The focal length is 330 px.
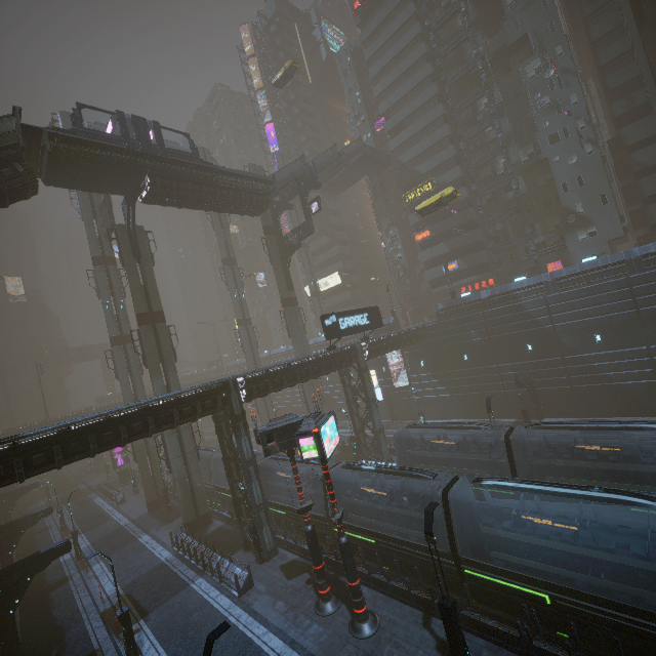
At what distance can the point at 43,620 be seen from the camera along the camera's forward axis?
21.1 meters

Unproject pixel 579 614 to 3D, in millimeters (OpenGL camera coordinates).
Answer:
(8961, -10201, -11680)

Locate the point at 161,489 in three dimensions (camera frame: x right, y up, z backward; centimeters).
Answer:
(-1806, -1750, -3556)

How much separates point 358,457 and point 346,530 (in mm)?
15158

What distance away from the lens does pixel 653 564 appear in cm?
1026

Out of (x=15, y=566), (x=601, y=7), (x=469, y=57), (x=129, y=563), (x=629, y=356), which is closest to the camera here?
(x=15, y=566)

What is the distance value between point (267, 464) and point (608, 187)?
152 feet

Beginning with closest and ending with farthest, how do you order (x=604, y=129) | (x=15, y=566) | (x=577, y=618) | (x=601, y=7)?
(x=577, y=618), (x=15, y=566), (x=601, y=7), (x=604, y=129)

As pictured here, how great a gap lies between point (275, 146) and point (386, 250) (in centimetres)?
3675

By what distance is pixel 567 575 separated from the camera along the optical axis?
39.2 ft

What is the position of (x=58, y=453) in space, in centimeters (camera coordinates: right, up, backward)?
(-1233, -575, -1503)

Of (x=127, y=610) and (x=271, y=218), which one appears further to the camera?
(x=271, y=218)

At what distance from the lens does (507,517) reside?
578 inches

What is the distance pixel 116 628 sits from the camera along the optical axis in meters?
18.6

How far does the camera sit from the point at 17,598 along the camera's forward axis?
60.6 ft

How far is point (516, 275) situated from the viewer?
145ft

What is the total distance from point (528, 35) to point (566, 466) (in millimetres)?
49011

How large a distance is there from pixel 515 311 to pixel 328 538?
90.1 ft

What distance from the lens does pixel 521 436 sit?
20203mm

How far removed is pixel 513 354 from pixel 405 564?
25070mm

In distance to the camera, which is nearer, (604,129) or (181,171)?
(181,171)

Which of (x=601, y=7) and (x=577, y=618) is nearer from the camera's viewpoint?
(x=577, y=618)

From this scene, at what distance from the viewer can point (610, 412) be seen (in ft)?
96.8
